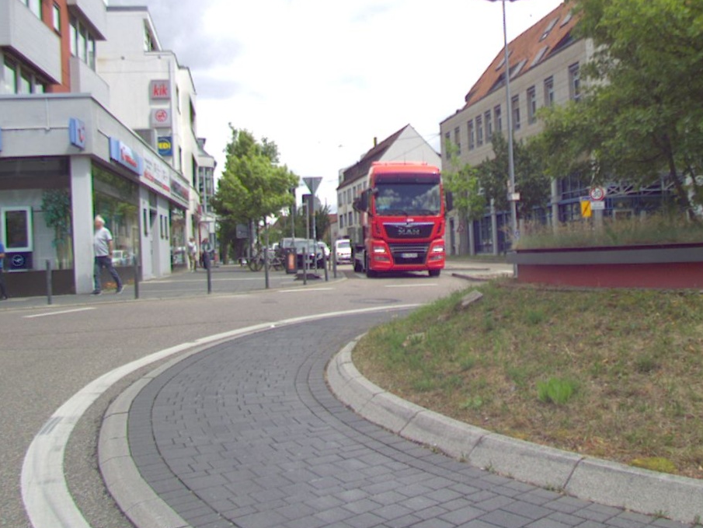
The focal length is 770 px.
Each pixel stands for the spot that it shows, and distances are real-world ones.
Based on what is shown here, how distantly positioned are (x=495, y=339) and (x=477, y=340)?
0.60ft

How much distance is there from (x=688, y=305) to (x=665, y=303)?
0.28 meters

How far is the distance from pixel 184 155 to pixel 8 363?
38.0 meters

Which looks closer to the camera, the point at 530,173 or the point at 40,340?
the point at 40,340

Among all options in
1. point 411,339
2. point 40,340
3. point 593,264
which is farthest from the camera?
point 40,340

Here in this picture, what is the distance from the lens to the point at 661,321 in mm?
6039

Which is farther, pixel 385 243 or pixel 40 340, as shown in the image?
pixel 385 243

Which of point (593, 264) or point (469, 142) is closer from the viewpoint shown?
point (593, 264)

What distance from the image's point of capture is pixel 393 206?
27.1 metres

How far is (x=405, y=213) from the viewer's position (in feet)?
81.8

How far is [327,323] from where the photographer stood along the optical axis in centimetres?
1247

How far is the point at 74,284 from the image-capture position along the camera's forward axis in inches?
801

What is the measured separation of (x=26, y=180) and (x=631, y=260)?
17.2 meters

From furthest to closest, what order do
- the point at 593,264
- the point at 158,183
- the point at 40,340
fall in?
the point at 158,183 > the point at 40,340 > the point at 593,264

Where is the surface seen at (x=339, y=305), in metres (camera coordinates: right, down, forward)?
(-0.23, 0.80, 15.48)

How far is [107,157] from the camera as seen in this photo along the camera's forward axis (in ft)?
72.2

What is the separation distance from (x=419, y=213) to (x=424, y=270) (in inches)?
71.4

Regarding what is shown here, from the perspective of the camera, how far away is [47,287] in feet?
66.8

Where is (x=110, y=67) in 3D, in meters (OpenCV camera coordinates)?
(-13.15, -10.51, 42.95)

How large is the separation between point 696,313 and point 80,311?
12.5 meters

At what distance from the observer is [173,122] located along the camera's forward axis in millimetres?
43324

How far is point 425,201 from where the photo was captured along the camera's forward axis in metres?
26.1

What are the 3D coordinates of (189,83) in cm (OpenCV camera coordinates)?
(-1001, -1095, 4861)
